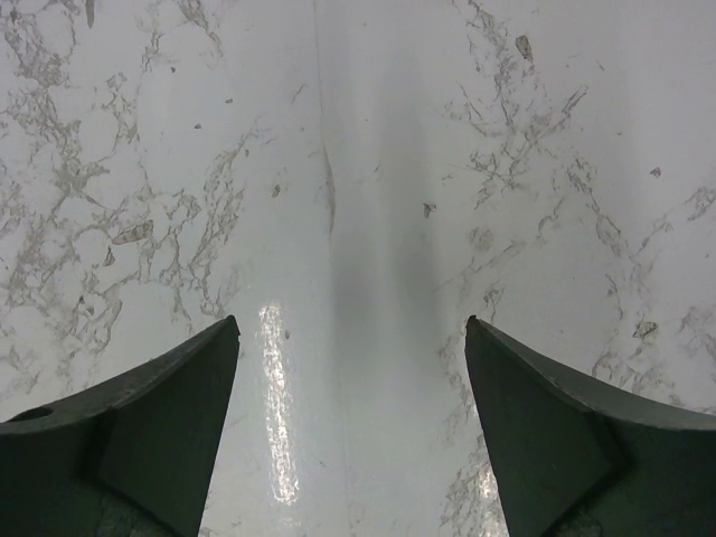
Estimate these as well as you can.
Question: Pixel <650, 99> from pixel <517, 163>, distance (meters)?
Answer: 0.077 m

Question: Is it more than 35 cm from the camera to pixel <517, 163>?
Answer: no

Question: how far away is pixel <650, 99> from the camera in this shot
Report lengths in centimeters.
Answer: 22.7 cm

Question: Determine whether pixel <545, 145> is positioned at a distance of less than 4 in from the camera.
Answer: no

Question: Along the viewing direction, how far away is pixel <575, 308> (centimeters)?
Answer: 22.7 cm

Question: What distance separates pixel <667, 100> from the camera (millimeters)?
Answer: 226 mm

